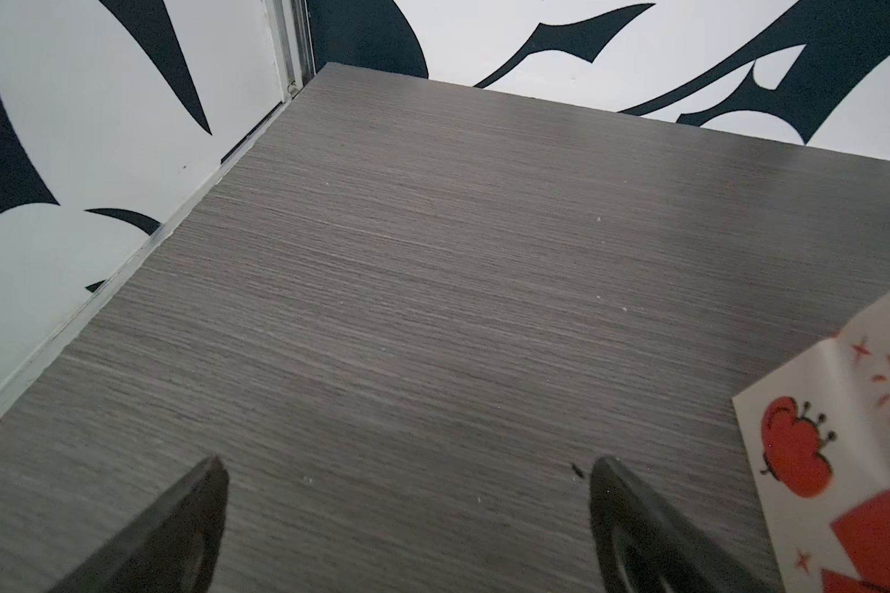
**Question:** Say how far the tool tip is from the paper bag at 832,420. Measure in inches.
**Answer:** I'd put it at 6.4 inches.

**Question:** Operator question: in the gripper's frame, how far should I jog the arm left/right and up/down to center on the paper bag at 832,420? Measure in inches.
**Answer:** It's 6.2 inches right and 0.8 inches down in the gripper's frame.

